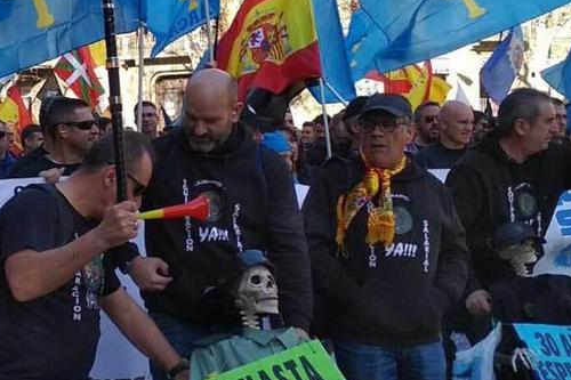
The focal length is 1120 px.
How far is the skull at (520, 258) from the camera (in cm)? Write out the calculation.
Edge pixels: (498, 253), (537, 253)
Real size: about 18.1 cm
Size in the image = 537 - 498 = 39 px
Depth = focal length * real size / size in the image = 1120 * 18.1 / 39 = 519.8 cm
